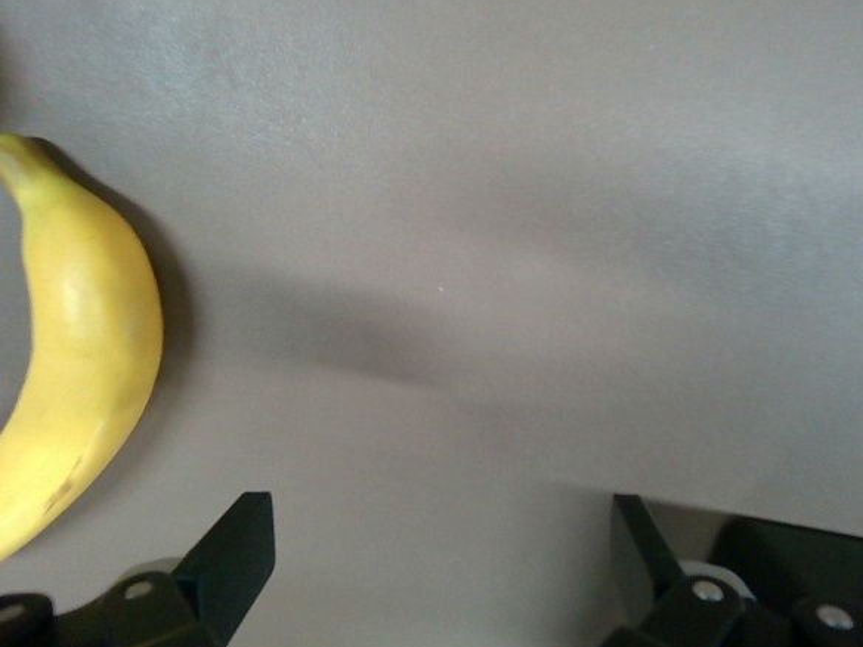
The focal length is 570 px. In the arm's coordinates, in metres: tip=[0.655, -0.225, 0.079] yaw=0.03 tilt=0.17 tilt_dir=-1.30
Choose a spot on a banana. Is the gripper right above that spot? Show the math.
Banana: at (96, 331)
Where the gripper would land: (445, 405)
Error right in the image ≈ -0.118 m
Error up in the image ≈ 0.048 m
Image right, in the arm's axes = (cos(yaw), sin(yaw)) = (cos(0.03), sin(0.03)) = (1.000, 0.030)
Image up, in the arm's axes = (-sin(yaw), cos(yaw)) = (-0.030, 1.000)
Move = error right * image right + error up * image up = -0.118 * (1.000, 0.030) + 0.048 * (-0.030, 1.000) = (-0.119, 0.044) m
Goal = tip + move = (0.655, -0.225) + (-0.119, 0.044) = (0.536, -0.181) m
Length of the move = sqrt((-0.119)^2 + 0.044^2) = 0.127 m
Lined up (within 0.02 m)? 0.127 >= 0.02, so no
